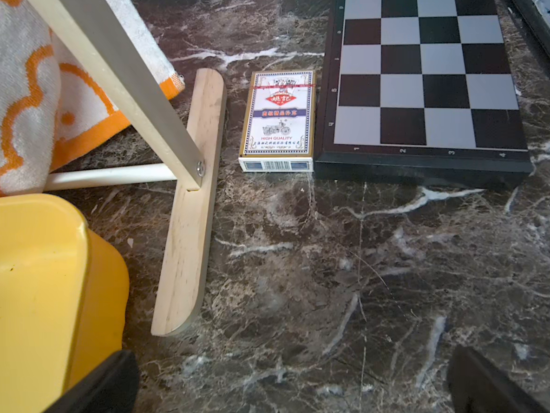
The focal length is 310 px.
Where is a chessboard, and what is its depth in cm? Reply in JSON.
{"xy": [417, 106], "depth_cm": 23.3}
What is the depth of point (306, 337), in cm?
20.2
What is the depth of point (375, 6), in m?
0.284
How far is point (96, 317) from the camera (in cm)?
17.5
